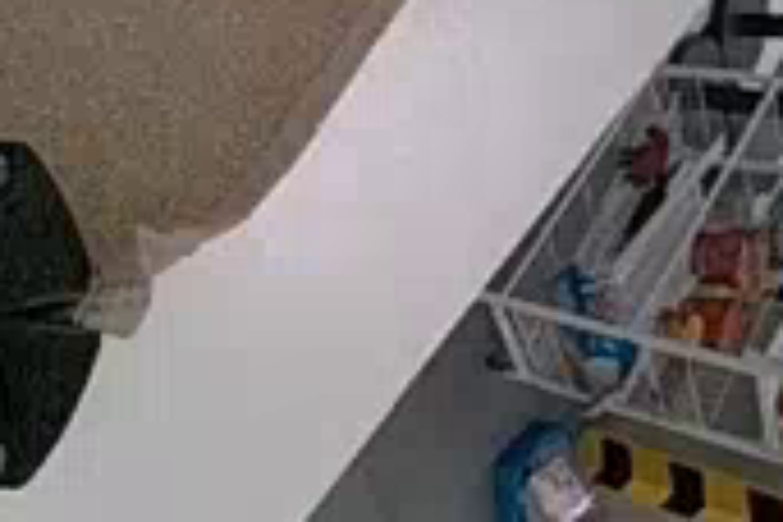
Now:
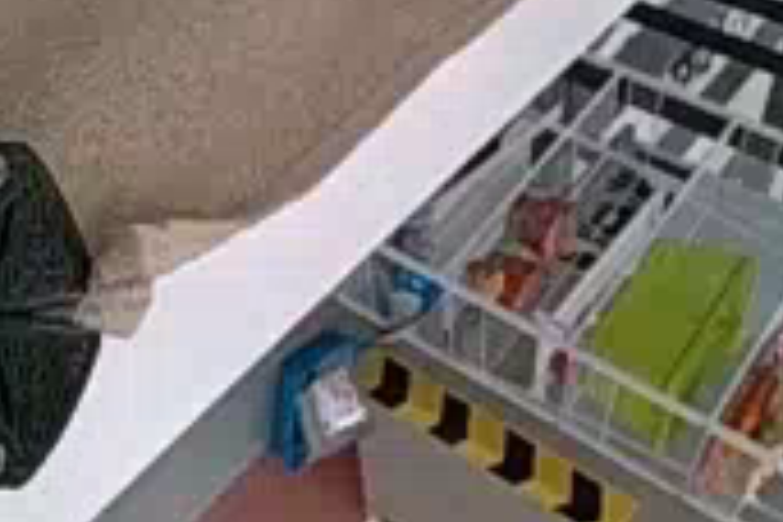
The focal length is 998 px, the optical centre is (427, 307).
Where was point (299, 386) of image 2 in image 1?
[518, 484]
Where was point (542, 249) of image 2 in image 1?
[735, 282]
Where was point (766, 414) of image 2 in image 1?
out of view
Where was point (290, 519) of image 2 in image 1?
out of view
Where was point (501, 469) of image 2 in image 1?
out of view
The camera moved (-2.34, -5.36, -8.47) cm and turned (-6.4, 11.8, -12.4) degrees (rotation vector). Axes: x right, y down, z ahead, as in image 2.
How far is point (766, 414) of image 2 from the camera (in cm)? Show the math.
Same point in image 1: out of view, so can't triangulate
Estimated depth ≈ 167.6 cm
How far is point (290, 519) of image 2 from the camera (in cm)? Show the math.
Same point in image 1: out of view, so can't triangulate
Estimated depth ≈ 276.4 cm
